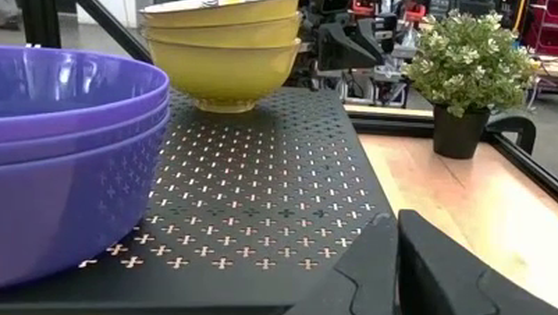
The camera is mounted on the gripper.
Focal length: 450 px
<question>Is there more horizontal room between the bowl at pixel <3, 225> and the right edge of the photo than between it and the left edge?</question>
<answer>Yes</answer>
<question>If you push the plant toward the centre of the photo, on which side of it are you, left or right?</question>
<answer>Right</answer>
